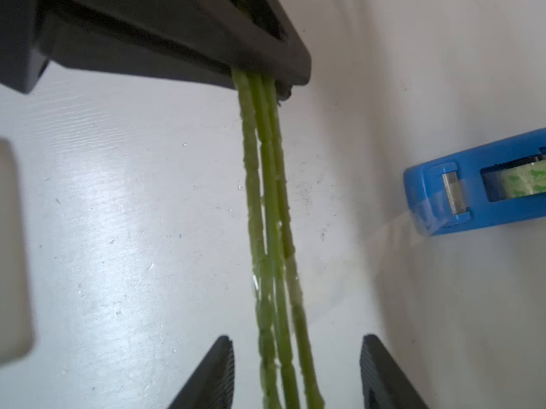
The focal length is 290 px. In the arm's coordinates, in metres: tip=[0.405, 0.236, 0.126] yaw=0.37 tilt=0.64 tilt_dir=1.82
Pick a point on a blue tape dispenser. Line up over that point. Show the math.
Blue tape dispenser: at (522, 210)
Going straight down, the gripper lands at: (297, 353)
Gap right in the picture: about 0.153 m
Gap up in the picture: about 0.054 m
Picture right, in the arm's axes = (cos(yaw), sin(yaw)) = (cos(0.37), sin(0.37)) = (0.932, 0.362)
Picture up, in the arm's axes = (-sin(yaw), cos(yaw)) = (-0.362, 0.932)
Move = gap right * picture right + gap up * picture up = 0.153 * (0.932, 0.362) + 0.054 * (-0.362, 0.932) = (0.123, 0.106) m
New position = tip + move = (0.405, 0.236) + (0.123, 0.106) = (0.528, 0.342) m
Length of the move = sqrt(0.123^2 + 0.106^2) = 0.162 m
Already lined up (within 0.02 m)? 0.162 >= 0.02, so no
